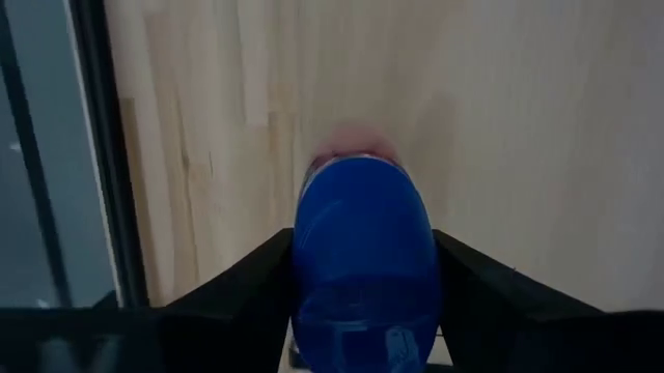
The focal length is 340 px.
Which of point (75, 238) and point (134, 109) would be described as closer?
point (134, 109)

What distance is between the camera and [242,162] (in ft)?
1.096

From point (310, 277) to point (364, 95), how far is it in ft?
0.365

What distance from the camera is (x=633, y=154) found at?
0.163 meters

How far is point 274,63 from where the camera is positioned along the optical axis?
1.006 feet

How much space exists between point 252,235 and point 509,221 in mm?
254

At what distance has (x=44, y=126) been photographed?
1.190 metres

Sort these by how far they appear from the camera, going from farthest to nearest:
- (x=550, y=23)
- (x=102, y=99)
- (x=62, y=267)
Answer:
(x=62, y=267)
(x=102, y=99)
(x=550, y=23)

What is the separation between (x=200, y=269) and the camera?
37.1 cm

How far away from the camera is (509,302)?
62 mm

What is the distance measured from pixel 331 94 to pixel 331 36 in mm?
27

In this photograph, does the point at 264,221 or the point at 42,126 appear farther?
the point at 42,126

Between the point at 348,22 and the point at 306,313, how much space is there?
0.135 meters

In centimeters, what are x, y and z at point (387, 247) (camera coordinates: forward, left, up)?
(8.3, -1.3, -1.4)

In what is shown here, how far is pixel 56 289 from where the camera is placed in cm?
138.0

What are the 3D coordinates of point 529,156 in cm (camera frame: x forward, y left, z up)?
(16.8, -9.8, 1.7)

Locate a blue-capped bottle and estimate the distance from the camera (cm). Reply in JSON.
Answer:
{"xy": [362, 258], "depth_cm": 8.1}

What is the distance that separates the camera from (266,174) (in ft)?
1.100
